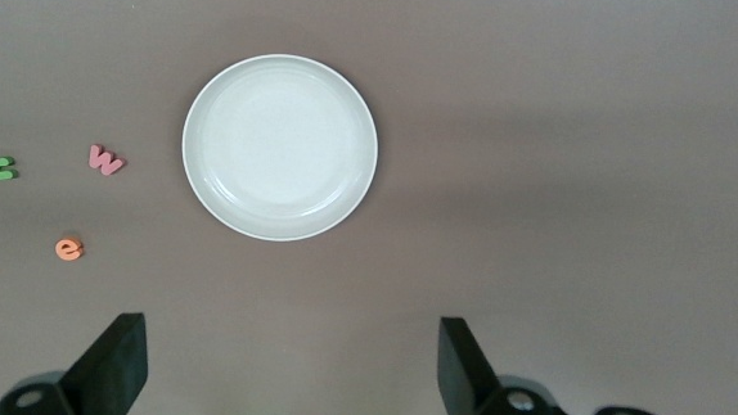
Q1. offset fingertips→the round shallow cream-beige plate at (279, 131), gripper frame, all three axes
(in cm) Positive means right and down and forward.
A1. -3.8, -3.4, 36.3

